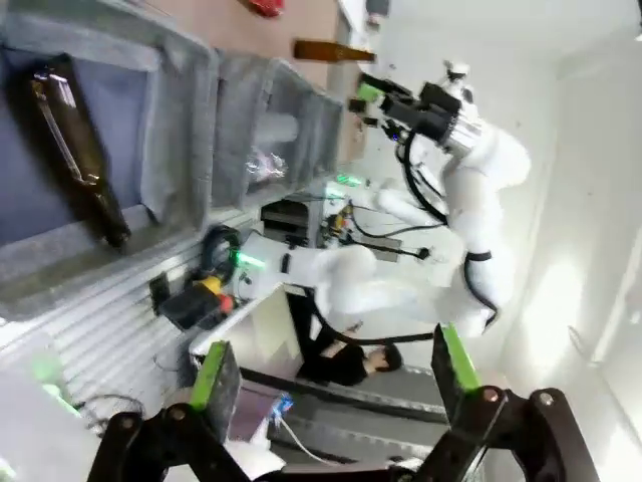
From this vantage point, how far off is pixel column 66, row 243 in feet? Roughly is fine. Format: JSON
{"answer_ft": 1}
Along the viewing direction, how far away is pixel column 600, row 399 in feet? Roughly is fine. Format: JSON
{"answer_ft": 6}
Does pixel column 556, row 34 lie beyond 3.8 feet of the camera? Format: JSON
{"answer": true}
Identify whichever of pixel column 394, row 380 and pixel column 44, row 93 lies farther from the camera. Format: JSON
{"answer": "pixel column 394, row 380"}
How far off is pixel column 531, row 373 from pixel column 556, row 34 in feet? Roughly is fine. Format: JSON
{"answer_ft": 10}
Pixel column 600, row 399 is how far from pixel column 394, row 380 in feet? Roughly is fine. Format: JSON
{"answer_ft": 8}
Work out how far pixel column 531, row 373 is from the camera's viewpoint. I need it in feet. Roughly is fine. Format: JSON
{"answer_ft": 9}
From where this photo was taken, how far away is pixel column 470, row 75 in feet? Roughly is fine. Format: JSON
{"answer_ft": 10}
